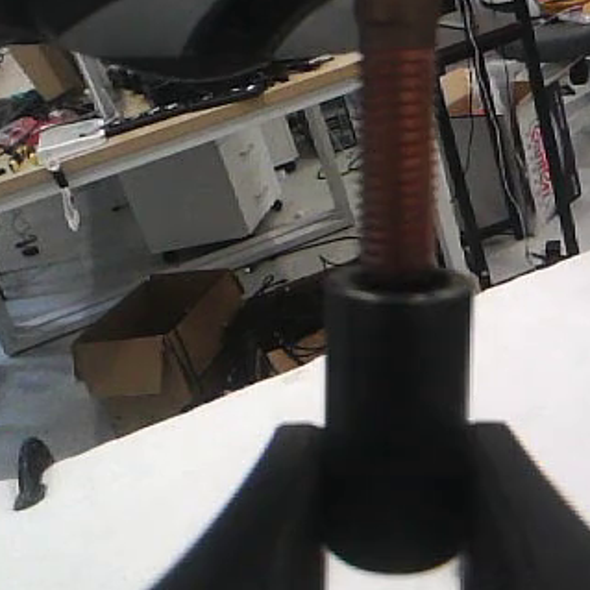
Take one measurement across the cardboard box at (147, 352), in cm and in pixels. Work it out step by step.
Actual span: about 36.1 cm
Edges: (82, 380), (232, 317)
Span in pixels = sqrt((232 - 82)^2 + (380 - 317)^2) = 163 px
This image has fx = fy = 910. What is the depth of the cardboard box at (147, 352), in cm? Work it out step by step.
Distance from the camera = focal length * actual span / span in pixels = 910 * 36.1 / 163 = 201.5 cm
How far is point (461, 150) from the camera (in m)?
2.444
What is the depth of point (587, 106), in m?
3.081
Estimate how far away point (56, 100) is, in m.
2.025
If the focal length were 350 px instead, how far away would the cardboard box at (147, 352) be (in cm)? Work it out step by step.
Distance from the camera = focal length * actual span / span in pixels = 350 * 36.1 / 163 = 77.5 cm
